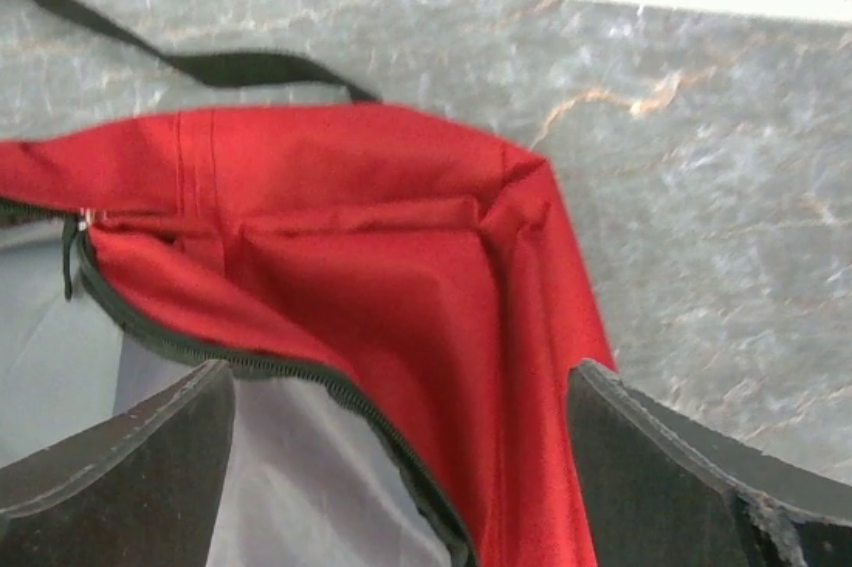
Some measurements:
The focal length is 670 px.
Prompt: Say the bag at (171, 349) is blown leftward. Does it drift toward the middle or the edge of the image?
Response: The edge.

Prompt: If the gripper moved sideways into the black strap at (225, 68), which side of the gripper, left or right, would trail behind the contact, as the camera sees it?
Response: Right.

